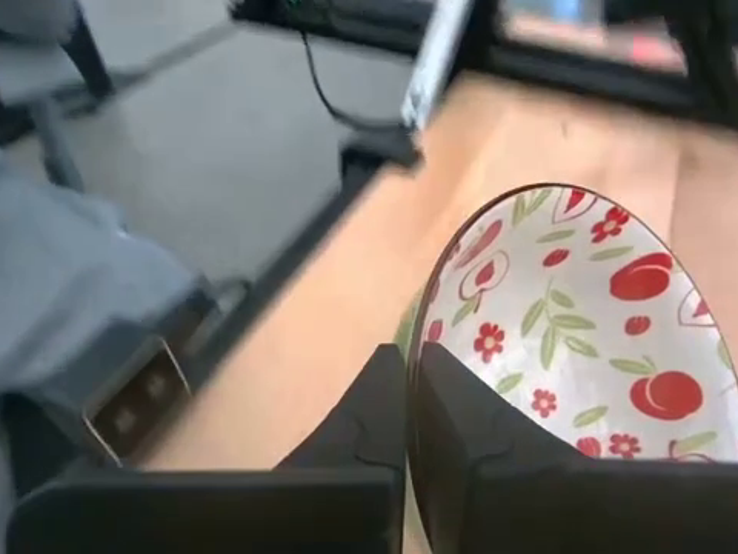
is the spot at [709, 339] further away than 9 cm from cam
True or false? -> true
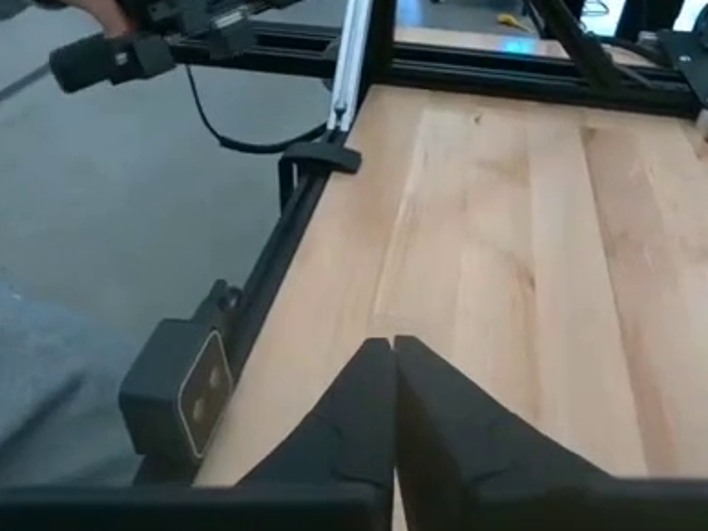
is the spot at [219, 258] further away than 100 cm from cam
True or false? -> true
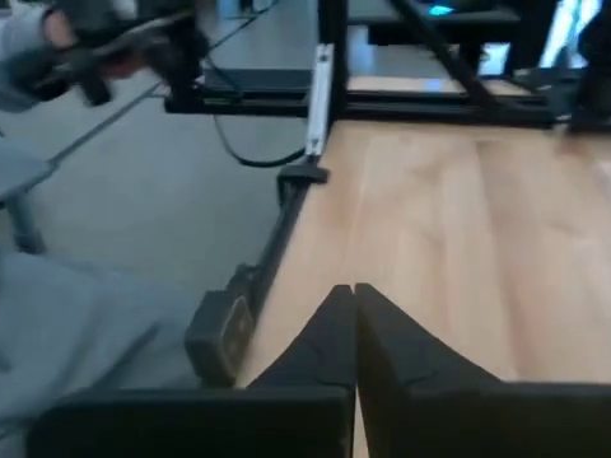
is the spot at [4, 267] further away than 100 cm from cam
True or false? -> false
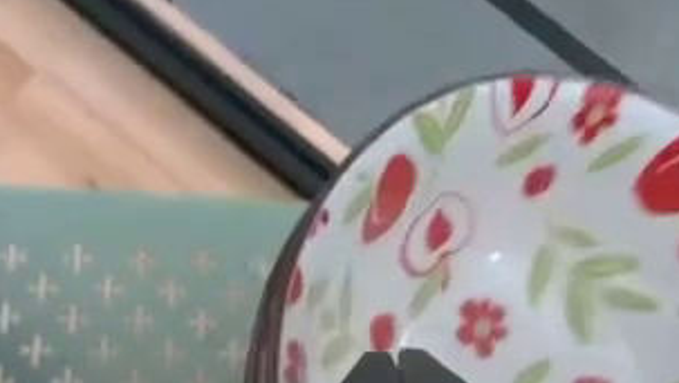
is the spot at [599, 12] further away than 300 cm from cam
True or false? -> false
